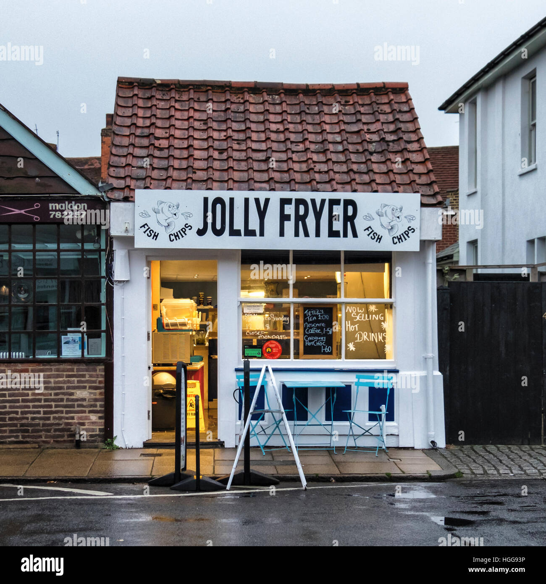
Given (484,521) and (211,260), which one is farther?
(211,260)

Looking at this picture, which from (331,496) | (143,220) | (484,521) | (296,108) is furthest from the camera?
(296,108)

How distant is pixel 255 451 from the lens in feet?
31.9

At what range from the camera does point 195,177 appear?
398 inches

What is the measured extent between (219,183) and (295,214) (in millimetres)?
1217

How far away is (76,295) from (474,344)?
595cm

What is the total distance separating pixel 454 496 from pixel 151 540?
351 cm

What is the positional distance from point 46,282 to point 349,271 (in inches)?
175

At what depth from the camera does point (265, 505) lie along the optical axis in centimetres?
707

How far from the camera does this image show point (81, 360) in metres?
9.87

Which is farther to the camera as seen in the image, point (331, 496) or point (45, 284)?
point (45, 284)

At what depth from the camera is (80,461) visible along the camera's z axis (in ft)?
29.7

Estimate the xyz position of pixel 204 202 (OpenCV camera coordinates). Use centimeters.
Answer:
(-97, -127, 973)

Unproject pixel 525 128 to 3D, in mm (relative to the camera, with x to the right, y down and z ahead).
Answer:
(5492, -3562, 14953)

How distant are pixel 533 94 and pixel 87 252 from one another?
1038cm

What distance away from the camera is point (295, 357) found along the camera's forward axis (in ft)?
33.4

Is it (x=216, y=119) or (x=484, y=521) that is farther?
(x=216, y=119)

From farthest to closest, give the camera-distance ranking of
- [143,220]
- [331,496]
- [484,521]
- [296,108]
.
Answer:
[296,108]
[143,220]
[331,496]
[484,521]

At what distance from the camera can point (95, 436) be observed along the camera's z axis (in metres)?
9.84

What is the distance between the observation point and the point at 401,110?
1125cm

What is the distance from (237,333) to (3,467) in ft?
11.8

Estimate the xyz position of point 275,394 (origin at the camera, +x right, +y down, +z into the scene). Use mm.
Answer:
(34, 1294, 8656)

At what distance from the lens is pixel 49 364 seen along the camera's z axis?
9875 millimetres
